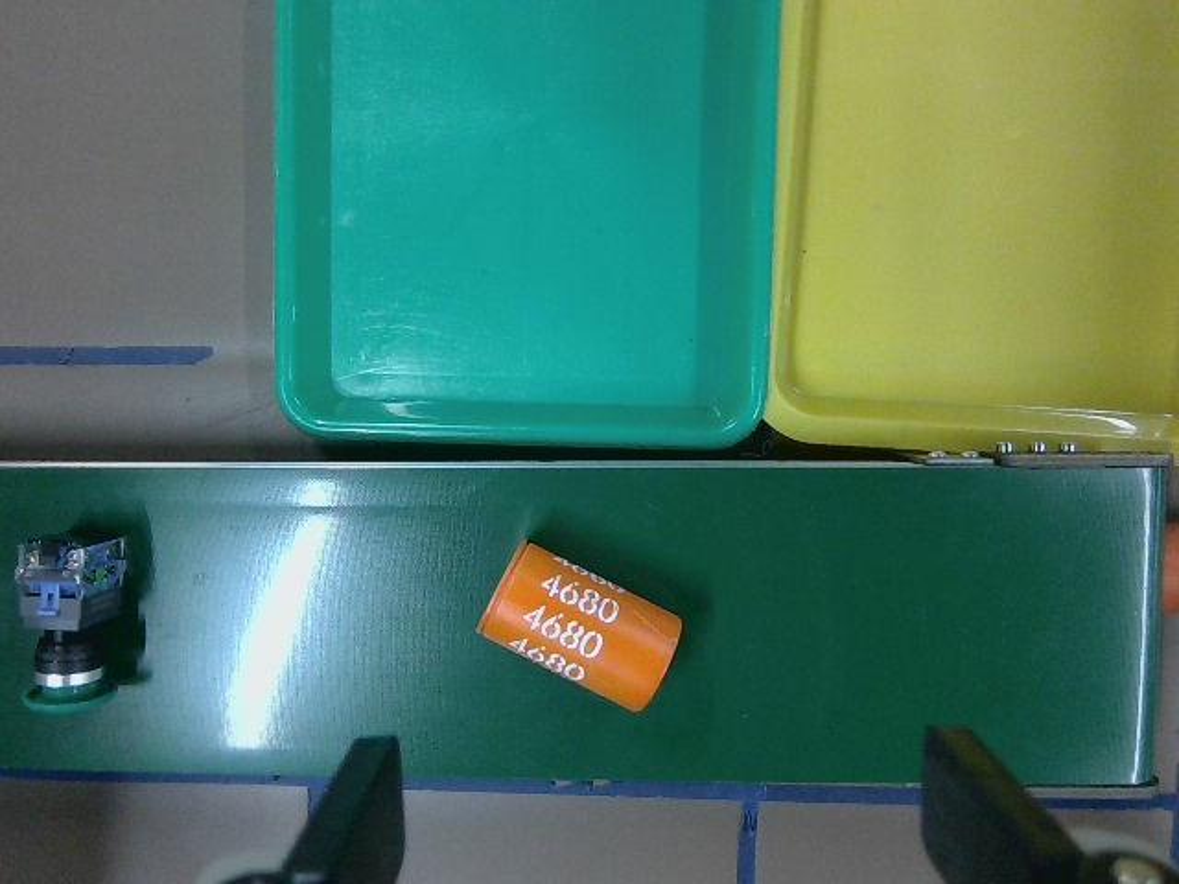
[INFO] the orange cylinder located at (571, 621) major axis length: 8.2 cm.
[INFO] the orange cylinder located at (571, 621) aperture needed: 4.6 cm.
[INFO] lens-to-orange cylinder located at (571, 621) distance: 37.8 cm.
